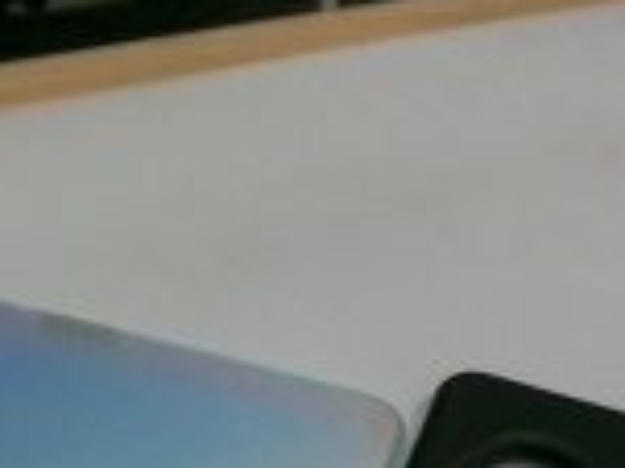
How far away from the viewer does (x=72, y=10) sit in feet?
7.231

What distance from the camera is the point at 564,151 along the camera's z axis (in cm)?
40.0

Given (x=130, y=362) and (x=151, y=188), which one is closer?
(x=130, y=362)

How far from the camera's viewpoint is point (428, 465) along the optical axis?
0.227 m

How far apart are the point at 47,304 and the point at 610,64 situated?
32.4cm

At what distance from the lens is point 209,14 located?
2.211 metres

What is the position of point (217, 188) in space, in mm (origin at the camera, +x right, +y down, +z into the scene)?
(-38, -17, 360)

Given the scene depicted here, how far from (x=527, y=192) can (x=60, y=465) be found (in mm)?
221

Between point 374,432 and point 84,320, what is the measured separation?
0.096m

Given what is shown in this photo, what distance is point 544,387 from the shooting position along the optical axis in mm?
272

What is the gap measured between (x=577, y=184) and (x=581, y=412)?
5.87 inches

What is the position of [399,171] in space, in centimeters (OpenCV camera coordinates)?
(3.5, -2.5, 37.7)

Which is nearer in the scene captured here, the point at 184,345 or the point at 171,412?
the point at 171,412

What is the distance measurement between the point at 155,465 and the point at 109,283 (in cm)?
9.3

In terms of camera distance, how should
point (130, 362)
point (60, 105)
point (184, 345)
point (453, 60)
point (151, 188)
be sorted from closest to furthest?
1. point (130, 362)
2. point (184, 345)
3. point (151, 188)
4. point (60, 105)
5. point (453, 60)

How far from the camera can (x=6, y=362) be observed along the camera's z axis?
255mm

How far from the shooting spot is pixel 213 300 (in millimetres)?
299

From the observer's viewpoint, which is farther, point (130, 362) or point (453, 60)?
point (453, 60)

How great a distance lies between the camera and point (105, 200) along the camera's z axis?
34.8 centimetres

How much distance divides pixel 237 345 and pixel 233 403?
3.6cm

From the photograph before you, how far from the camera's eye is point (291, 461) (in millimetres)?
230

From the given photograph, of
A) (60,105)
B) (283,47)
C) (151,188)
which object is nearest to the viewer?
(151,188)

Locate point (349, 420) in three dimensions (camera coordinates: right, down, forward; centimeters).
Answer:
(1.0, 5.1, 24.3)
